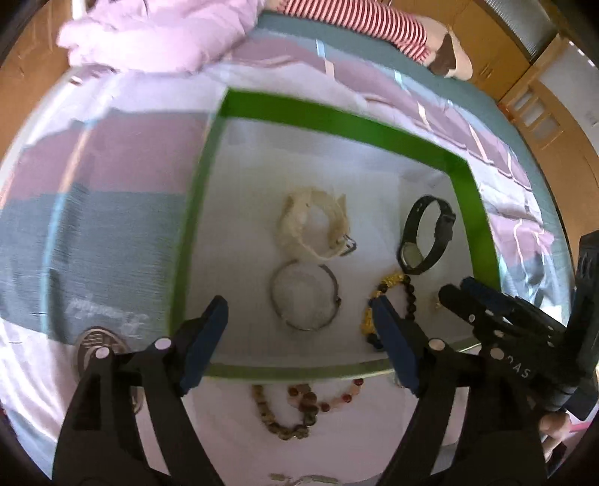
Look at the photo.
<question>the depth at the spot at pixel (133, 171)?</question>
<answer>18.2 centimetres</answer>
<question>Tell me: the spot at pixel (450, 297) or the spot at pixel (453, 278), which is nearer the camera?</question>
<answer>the spot at pixel (450, 297)</answer>
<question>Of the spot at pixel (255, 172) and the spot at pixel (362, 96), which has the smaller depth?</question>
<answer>the spot at pixel (255, 172)</answer>
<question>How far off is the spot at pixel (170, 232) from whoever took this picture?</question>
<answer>17.4 centimetres</answer>
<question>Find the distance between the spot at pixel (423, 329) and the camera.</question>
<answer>19.8 centimetres</answer>
